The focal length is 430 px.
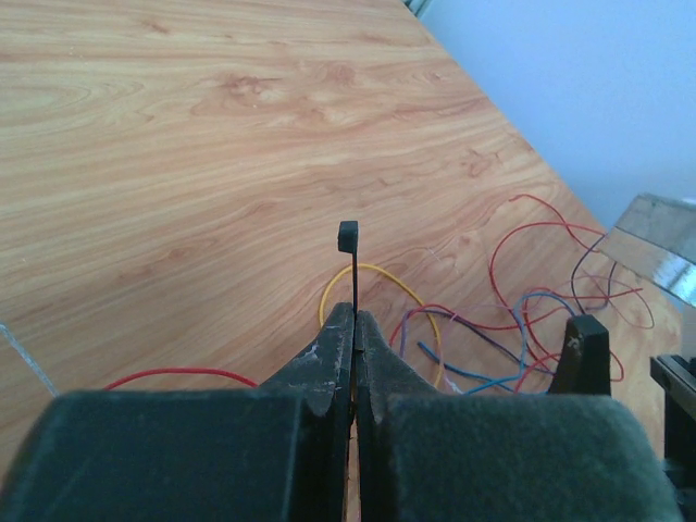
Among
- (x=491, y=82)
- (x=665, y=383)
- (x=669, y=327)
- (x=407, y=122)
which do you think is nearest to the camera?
(x=665, y=383)

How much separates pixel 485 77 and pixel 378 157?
0.36 metres

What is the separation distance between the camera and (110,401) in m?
0.03

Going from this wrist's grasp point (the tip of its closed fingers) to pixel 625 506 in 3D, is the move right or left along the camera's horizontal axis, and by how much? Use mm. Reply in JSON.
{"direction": "right", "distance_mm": 19}

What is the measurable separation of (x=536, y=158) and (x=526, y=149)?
0.053 ft

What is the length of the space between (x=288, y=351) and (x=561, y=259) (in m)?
0.32

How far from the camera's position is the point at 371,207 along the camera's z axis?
0.31 m

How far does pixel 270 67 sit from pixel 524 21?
1.312 ft

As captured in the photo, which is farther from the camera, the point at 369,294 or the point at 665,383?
the point at 369,294

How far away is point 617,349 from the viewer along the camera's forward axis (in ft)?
1.24

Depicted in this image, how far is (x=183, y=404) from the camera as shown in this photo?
0.03m

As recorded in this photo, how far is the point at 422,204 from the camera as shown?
1.132 ft

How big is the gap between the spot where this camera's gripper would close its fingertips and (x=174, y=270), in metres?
0.11

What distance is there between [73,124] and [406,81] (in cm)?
33.5

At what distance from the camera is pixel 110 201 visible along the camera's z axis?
0.687 ft

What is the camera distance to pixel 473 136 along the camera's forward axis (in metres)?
0.47

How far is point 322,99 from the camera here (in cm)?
35.4

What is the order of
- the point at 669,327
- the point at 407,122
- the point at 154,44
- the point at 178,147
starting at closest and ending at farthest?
the point at 178,147 < the point at 154,44 < the point at 407,122 < the point at 669,327

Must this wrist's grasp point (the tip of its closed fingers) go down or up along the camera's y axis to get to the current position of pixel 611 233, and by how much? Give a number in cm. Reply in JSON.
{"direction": "up", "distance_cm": 2.9}

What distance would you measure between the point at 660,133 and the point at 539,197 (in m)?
0.18

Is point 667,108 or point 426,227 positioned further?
point 667,108

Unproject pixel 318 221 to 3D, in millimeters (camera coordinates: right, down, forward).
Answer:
(-24, -28, 275)

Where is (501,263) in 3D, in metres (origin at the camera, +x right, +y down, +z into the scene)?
(0.124, -0.001, 0.358)

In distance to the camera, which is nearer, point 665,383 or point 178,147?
point 665,383

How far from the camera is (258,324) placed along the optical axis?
21.5 cm

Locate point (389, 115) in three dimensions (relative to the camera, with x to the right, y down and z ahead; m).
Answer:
(0.033, -0.140, 0.397)

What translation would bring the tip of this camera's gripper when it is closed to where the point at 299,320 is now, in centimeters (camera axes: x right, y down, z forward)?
(-2.9, 1.1, 8.0)
